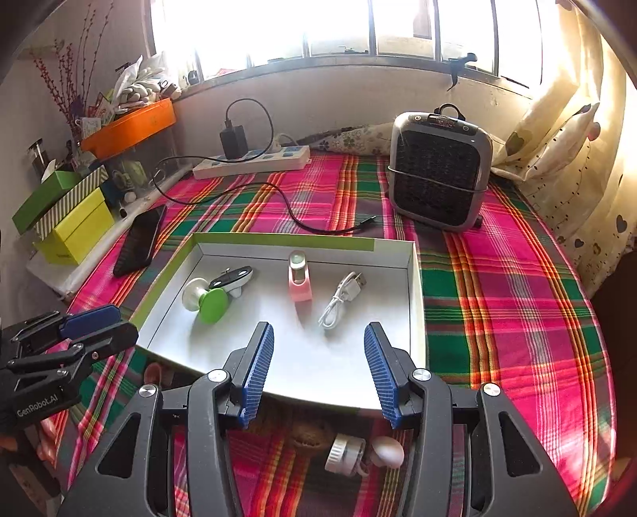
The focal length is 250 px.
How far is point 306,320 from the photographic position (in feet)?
0.67

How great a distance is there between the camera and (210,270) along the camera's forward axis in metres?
0.26

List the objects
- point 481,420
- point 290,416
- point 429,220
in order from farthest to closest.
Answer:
point 429,220
point 290,416
point 481,420

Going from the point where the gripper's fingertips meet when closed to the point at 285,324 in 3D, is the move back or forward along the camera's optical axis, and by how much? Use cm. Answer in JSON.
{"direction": "forward", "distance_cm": 7.6}

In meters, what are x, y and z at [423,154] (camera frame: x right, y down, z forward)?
(0.115, -0.121, 0.226)

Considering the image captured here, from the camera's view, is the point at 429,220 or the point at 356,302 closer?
the point at 356,302

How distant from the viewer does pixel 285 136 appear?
488mm

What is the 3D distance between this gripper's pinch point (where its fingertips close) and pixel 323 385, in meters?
0.06

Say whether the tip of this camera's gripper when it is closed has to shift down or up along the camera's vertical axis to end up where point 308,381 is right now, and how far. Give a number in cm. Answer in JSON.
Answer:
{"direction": "down", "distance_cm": 4.9}

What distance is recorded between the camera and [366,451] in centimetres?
12.8

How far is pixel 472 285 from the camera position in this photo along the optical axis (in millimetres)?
213

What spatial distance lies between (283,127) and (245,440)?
1.892ft

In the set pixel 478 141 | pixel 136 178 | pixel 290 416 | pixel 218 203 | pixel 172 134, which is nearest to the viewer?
pixel 290 416

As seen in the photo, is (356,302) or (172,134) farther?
(172,134)

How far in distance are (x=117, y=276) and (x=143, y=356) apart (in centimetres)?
16.8

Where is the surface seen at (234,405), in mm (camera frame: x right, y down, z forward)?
(-27, 46, 69)

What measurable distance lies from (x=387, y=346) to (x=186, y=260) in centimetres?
24.0

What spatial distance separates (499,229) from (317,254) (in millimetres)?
259

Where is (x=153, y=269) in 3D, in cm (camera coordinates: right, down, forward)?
(-22.0, 0.3, 28.0)

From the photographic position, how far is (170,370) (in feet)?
0.51

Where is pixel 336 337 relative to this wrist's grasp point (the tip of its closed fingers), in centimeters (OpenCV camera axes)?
(1.5, 2.0, 6.3)

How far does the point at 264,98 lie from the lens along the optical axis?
1.494 feet

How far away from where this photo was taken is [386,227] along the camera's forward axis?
0.946ft

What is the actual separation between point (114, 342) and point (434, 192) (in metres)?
0.32

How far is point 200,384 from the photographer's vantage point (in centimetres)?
7.1

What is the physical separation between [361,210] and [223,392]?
0.942 ft

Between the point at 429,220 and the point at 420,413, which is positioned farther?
the point at 429,220
